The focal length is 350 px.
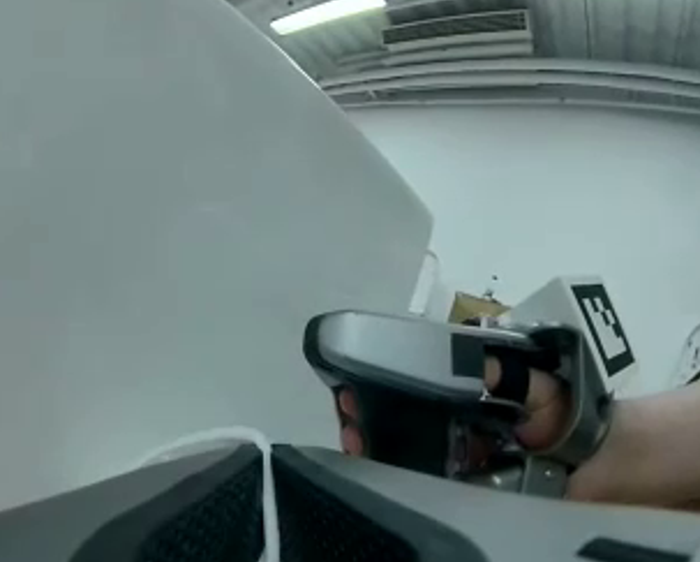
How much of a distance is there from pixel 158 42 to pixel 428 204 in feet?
10.713

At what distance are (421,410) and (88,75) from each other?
21.3 centimetres

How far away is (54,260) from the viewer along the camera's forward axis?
4.35 inches

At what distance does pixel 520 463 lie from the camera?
17.3 centimetres

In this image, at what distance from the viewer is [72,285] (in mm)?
120

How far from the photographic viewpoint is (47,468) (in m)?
0.122

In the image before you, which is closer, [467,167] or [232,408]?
[232,408]

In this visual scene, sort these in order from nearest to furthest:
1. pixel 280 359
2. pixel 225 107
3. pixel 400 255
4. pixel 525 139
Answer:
pixel 225 107 → pixel 280 359 → pixel 400 255 → pixel 525 139

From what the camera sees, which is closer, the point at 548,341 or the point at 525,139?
the point at 548,341

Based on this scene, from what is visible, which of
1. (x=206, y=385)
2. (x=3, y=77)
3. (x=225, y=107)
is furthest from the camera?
(x=206, y=385)

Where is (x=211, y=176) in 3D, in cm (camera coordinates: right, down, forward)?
(-7.1, -5.6, 16.9)

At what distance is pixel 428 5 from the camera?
254.1 centimetres

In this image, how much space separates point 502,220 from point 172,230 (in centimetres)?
308.3

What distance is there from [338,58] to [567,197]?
2730 millimetres

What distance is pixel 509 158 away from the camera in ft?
9.659

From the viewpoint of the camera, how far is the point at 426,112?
11.207 ft

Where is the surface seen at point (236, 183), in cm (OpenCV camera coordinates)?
(-6.2, -5.5, 18.4)

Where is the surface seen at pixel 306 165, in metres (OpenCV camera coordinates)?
(-0.028, -0.078, 0.229)

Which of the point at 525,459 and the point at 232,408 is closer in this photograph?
the point at 525,459

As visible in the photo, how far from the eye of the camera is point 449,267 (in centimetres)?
302.7

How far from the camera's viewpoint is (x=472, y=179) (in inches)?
121.02

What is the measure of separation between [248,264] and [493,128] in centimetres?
343.7

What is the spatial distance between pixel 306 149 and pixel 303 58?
4383mm
